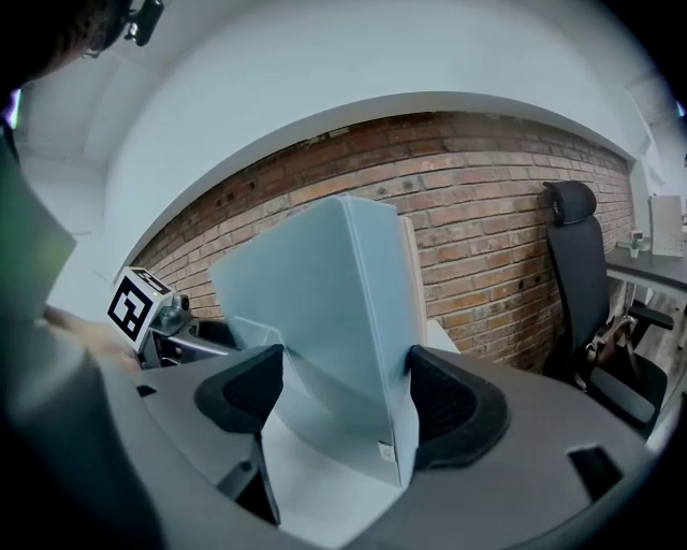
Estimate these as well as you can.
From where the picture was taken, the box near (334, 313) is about 6.1 cm away.
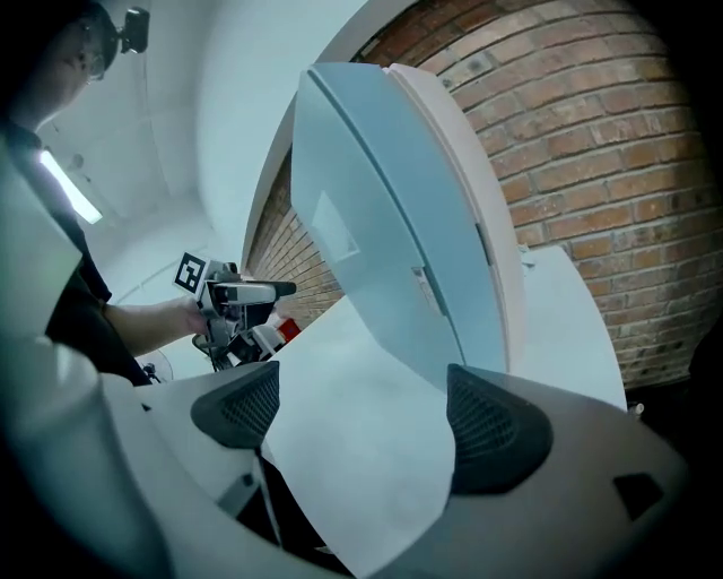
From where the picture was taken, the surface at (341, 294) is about 95.3 cm away.
